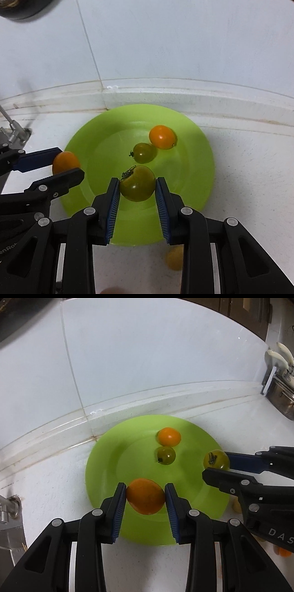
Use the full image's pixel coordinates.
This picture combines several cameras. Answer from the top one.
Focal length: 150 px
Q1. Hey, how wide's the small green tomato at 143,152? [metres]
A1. around 0.03m

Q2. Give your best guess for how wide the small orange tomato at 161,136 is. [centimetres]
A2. around 4cm

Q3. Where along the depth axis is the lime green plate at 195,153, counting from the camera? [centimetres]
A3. around 18cm

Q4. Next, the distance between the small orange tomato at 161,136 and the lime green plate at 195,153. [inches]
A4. around 2in

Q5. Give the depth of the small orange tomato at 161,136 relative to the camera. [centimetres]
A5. around 19cm

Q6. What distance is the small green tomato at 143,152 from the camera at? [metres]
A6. around 0.19m

